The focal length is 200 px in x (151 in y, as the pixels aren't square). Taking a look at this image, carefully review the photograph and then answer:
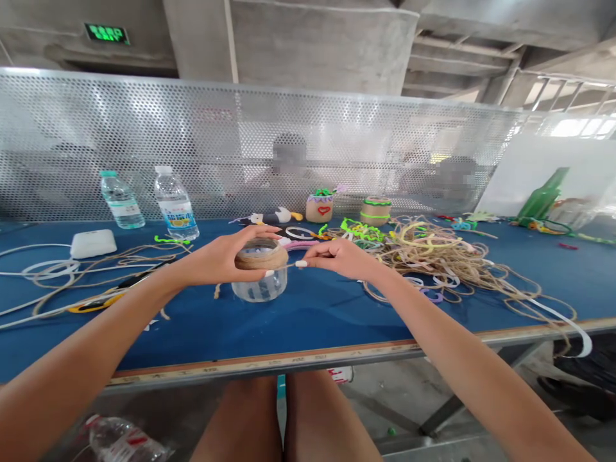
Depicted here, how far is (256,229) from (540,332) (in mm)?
444

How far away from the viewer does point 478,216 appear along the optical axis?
2.856ft

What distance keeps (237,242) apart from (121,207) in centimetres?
58.9

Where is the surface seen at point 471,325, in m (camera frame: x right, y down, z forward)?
(0.227, 0.174, 0.278)

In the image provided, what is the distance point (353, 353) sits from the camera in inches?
9.50

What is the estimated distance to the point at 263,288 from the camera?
0.287 meters

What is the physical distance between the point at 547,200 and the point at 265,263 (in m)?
1.041

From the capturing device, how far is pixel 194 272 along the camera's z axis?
219mm

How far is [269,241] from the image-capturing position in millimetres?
318

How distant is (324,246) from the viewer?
0.284 meters

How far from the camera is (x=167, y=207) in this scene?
48.1cm

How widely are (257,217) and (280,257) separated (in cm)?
42.6

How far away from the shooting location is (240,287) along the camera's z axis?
29.4 cm

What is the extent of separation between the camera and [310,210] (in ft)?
2.283

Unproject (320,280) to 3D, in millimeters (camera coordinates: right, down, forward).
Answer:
(22, 118, 365)

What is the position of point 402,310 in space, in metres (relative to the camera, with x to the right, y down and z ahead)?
(0.118, 0.130, 0.251)
